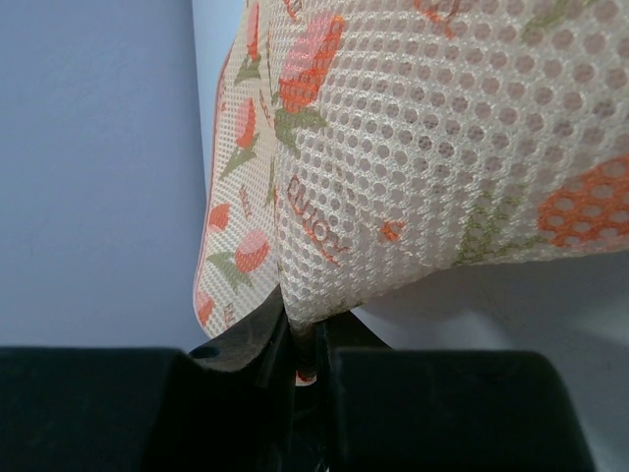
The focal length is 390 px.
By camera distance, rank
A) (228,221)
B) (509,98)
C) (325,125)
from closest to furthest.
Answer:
1. (509,98)
2. (325,125)
3. (228,221)

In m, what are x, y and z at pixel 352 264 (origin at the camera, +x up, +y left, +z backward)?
(-0.007, -0.007, -0.088)

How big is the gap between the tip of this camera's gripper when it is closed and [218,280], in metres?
0.062

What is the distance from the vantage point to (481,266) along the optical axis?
0.447 ft

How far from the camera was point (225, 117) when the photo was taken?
20.7 centimetres

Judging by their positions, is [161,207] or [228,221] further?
[161,207]

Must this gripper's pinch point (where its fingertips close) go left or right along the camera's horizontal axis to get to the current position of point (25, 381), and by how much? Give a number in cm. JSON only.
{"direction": "left", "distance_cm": 2.0}

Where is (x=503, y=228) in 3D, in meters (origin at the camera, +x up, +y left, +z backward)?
(0.001, -0.034, -0.071)

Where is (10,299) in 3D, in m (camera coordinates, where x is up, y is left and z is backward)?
(-0.098, 0.468, -0.573)

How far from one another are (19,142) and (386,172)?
27.10 inches

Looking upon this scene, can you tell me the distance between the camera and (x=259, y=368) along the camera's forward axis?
0.061 m

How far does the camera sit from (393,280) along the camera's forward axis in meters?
0.090

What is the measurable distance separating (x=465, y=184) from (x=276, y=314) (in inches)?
2.25

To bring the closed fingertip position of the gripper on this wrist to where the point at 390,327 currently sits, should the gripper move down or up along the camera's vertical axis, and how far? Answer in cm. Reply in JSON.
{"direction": "down", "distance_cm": 2.8}

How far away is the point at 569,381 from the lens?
0.360ft

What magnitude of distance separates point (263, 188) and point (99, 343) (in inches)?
23.53

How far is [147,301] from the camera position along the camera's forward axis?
65.8 centimetres

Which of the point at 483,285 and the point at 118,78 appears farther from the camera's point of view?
the point at 118,78

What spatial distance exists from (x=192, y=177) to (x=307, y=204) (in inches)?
25.00

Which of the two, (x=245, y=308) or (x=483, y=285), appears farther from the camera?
(x=245, y=308)

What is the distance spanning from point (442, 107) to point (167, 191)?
662mm

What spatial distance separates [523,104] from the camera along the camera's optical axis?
0.061 metres

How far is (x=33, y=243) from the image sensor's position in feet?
1.912

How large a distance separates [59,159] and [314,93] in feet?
2.133

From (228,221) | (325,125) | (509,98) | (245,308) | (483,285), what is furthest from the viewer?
(228,221)

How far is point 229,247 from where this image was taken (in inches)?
7.57

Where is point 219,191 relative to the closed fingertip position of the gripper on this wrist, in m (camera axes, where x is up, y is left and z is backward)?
(0.041, 0.050, -0.059)
